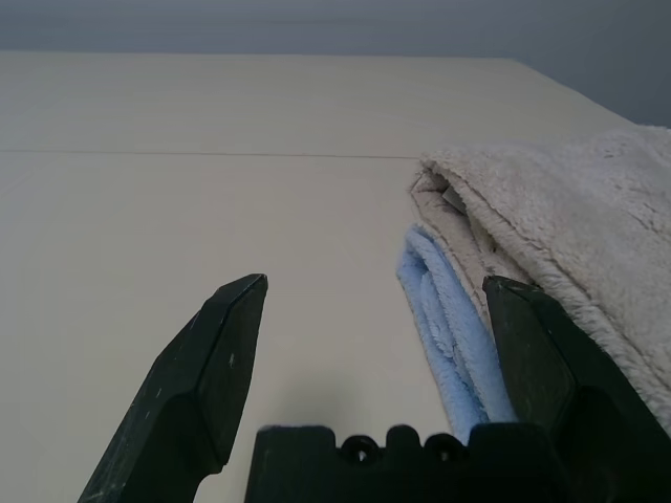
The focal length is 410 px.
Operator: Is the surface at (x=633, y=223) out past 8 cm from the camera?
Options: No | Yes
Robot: Yes
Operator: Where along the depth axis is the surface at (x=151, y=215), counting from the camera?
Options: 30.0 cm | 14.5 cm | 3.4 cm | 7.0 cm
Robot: 30.0 cm
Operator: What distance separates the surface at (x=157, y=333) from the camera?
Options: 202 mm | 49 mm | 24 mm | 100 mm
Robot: 202 mm
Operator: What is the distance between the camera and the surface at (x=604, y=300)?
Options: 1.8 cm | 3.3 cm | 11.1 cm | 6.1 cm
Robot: 11.1 cm
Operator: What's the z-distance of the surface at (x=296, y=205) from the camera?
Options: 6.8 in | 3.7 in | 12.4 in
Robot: 12.4 in
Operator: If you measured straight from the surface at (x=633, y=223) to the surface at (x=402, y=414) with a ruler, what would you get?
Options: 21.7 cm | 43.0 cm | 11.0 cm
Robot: 11.0 cm
